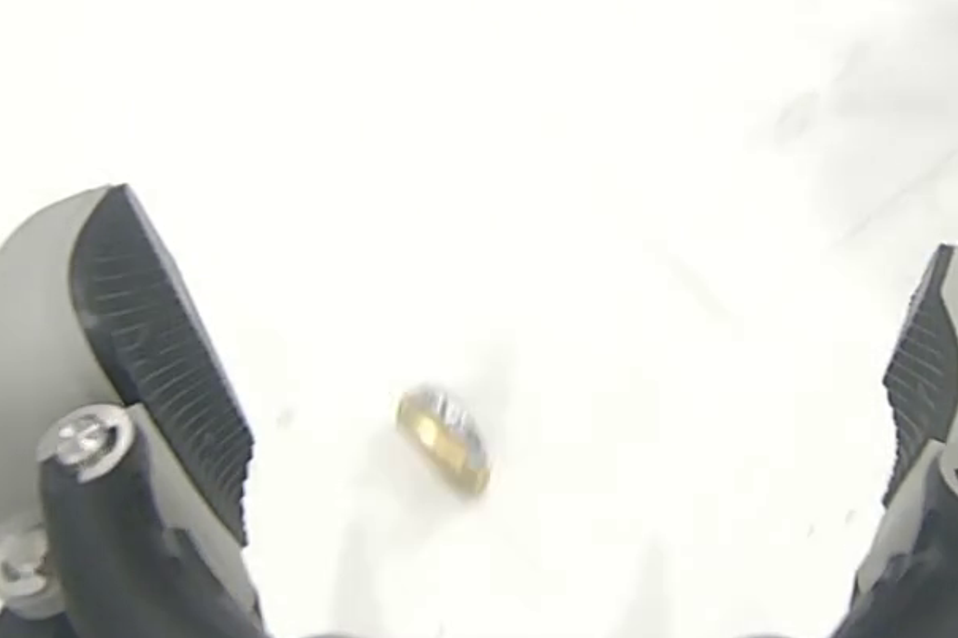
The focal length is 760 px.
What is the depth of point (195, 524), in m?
0.081
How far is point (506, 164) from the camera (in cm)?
39.0
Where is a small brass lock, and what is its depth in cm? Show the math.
Pixel: (441, 445)
Endpoints: (407, 390), (490, 478)
Size in the image = √((490 − 407)² + (478 − 390)²) = 121 px
Actual size ≈ 5.0 cm
Depth = focal length × actual size / size in the image = 760 × 5.0 / 121 = 31.4 cm
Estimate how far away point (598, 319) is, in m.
0.360
